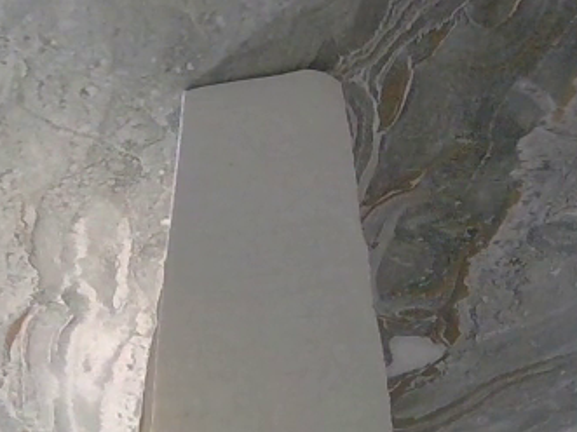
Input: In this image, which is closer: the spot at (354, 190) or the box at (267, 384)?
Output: the box at (267, 384)
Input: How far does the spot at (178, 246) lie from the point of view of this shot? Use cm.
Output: ~10.4 centimeters
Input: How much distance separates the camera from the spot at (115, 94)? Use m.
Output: ~0.131 meters
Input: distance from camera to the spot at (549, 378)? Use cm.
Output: ~22.1 centimeters
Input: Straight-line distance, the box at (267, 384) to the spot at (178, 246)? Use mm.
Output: ~29 millimeters
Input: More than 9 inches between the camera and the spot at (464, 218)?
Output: no
